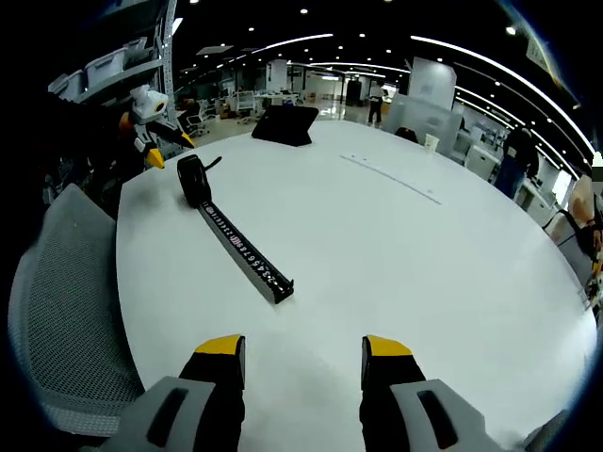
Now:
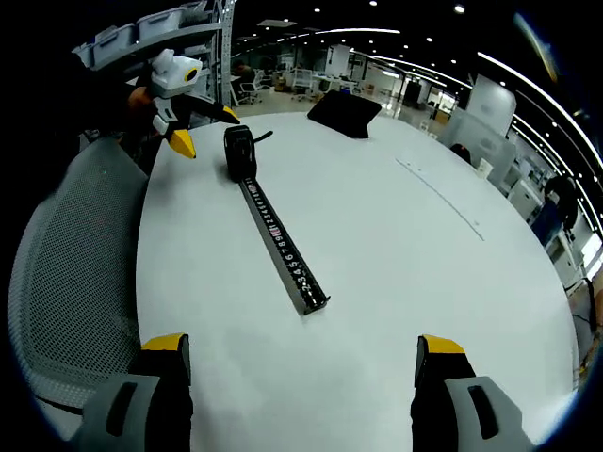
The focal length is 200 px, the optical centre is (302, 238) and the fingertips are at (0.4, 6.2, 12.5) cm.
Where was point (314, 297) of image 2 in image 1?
[280, 285]
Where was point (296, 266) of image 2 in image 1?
[259, 263]
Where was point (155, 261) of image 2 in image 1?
[137, 287]
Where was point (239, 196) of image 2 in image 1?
[199, 218]
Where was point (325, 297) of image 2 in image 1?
[289, 282]
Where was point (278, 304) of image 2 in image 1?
[249, 300]
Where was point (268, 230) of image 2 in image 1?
[229, 240]
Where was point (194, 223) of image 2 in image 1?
[164, 248]
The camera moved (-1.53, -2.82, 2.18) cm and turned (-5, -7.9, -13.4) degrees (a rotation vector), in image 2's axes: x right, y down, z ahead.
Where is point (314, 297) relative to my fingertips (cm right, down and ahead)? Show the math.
Same point in image 1: (280, 285)
Lens distortion: small
With the camera's turn undone = (280, 285) rotated by (5, 7.9, 13.4) degrees = (300, 264)
Parallax in y = 264 − 297 = -33 px
Pixels from centre = 264 − 238 = 26 px
Depth = (focal length × move down − pixels from centre × move ahead) ÷ parallax = (200 × (-2.82) − 26 × 2.18) ÷ (-33) = (-564 − 56.68) ÷ (-33) = -620.68 ÷ (-33) = 18.8 cm
Right of the camera ≈ 1.2 cm
Down from the camera ≈ 5.8 cm
From the fingertips = (right, down, depth) − fingertips = (1.2, 5.8, 18.8) − (0.4, 6.2, 12.5) = (0.8, -0.4, 6.3) cm
Between the fingers? no
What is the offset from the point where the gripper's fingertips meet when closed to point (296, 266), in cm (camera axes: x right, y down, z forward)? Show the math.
Same point in image 1: (259, 263)
Lens distortion: small
With the camera's turn undone = (259, 263) rotated by (5, 7.9, 13.4) degrees = (285, 238)
Parallax in y = 238 − 266 = -28 px
Pixels from centre = 238 − 238 = 0 px
Depth = (focal length × move down − pixels from centre × move ahead) ÷ parallax = (200 × (-2.82) − 0 × 2.18) ÷ (-28) = (-564 − 0) ÷ (-28) = -564 ÷ (-28) = 20.1 cm
Right of the camera = (x − centre x) × depth ÷ focal length = (296 − 302) × 20.1 ÷ 200 = -0.6 cm
Down from the camera = (y − centre y) × depth ÷ focal length = (266 − 238) × 20.1 ÷ 200 = 2.8 cm
From the fingertips = (right, down, depth) − fingertips = (-0.6, 2.8, 20.1) − (0.4, 6.2, 12.5) = (-1.0, -3.4, 7.6) cm
Between the fingers? no
